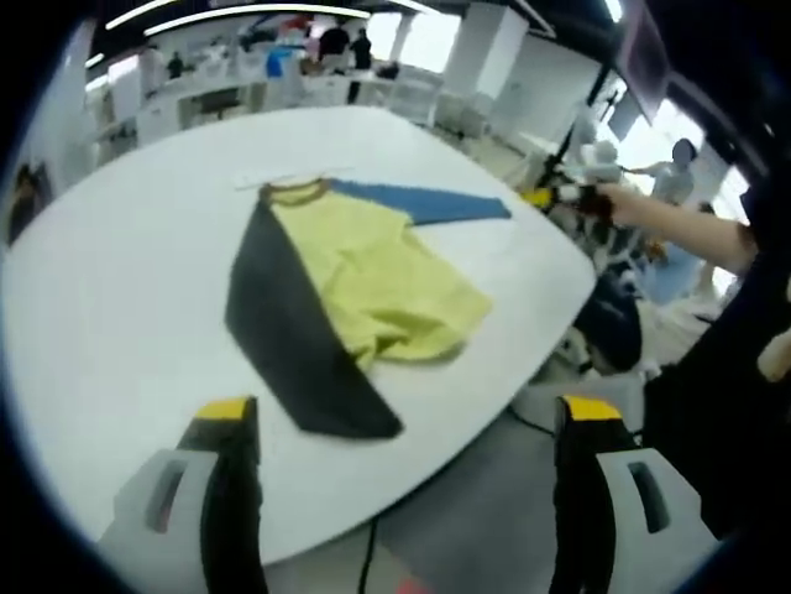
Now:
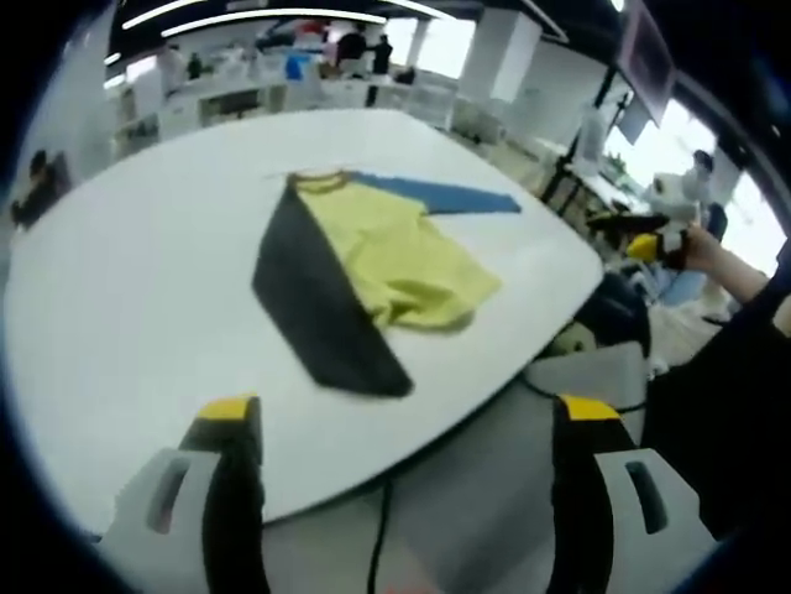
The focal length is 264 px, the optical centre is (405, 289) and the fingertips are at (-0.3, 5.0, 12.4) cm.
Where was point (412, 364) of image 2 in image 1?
[399, 402]
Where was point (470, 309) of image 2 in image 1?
[459, 340]
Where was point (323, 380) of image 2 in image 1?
[304, 425]
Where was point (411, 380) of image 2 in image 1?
[399, 420]
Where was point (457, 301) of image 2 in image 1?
[446, 330]
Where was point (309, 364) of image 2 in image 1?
[288, 407]
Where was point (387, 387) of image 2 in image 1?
[373, 430]
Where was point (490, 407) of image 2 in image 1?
[480, 442]
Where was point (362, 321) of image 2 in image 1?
[344, 362]
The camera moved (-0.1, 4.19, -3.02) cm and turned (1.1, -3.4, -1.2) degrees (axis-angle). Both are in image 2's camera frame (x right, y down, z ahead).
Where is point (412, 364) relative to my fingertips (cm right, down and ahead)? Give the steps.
In image 1: (399, 402)
Lens distortion: too large to triangulate
Estimated depth ≈ 29.8 cm
Right of the camera ≈ 0.8 cm
Down from the camera ≈ 8.7 cm
From the fingertips = (right, down, depth) - fingertips = (0.8, 8.7, 29.8) - (-0.3, 5.0, 12.4) = (1.1, 3.7, 17.4) cm
If I closed now, would that point be between the fingertips? no
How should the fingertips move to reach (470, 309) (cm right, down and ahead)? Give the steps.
In image 1: (459, 340)
Lens distortion: small
With the camera's turn undone = (459, 340) rotated by (-1.1, 3.4, 1.2) degrees = (475, 347)
Parallax in y = 347 - 309 = 38 px
Pixels from centre = 347 - 289 = 58 px
Depth = (focal length · move down - pixels from centre · move ahead) / parallax = (264 · 4.19 - 58 · (-3.02)) / 38 = (1106.16 - (-175.16)) / 38 = 1281.32 / 38 = 33.7 cm
Right of the camera ≈ 8.5 cm
Down from the camera ≈ 2.7 cm
From the fingertips = (right, down, depth) - fingertips = (8.5, 2.7, 33.7) - (-0.3, 5.0, 12.4) = (8.8, -2.3, 21.3) cm
If I closed now, would that point be between the fingertips? no
